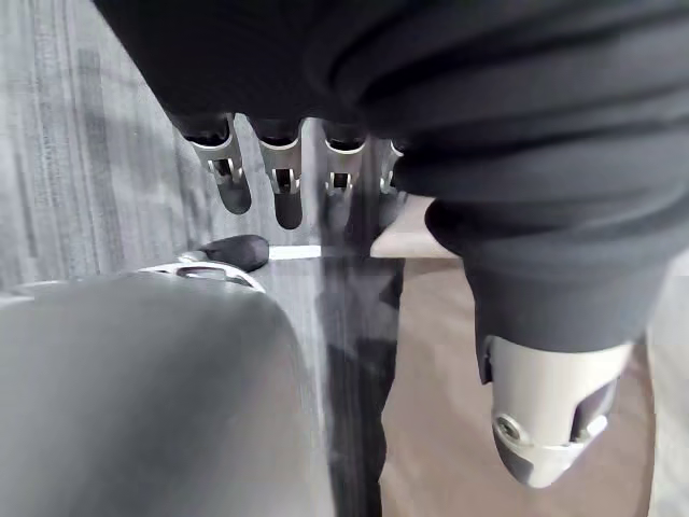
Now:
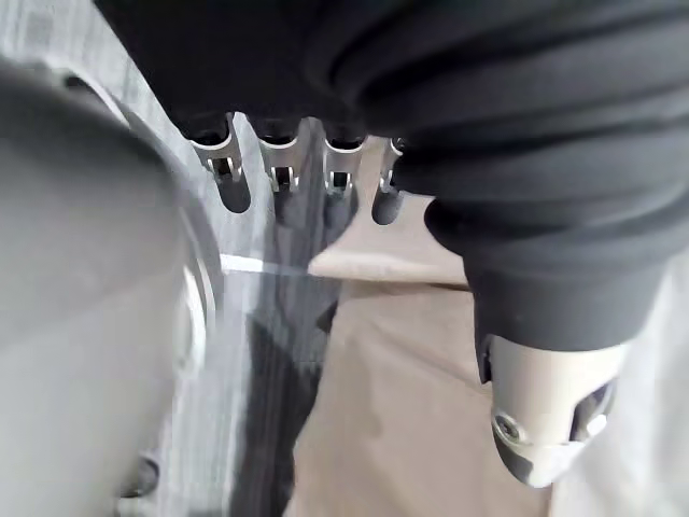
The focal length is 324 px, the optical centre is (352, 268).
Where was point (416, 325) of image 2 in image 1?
hidden
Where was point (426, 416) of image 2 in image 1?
hidden
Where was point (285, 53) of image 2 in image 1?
on the gripper
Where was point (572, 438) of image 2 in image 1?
on the gripper
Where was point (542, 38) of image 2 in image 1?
on the gripper
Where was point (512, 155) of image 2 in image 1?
on the gripper
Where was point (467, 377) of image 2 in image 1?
hidden
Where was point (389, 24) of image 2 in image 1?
on the gripper
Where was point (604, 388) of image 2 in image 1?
on the gripper
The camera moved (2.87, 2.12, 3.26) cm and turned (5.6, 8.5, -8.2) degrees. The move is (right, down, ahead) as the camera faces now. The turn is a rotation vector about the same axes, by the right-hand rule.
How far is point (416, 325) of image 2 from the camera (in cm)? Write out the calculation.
Match in image 1: hidden, so can't triangulate
Estimated depth ≈ 37.8 cm
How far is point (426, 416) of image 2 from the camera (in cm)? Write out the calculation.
Match in image 1: hidden, so can't triangulate
Estimated depth ≈ 36.4 cm
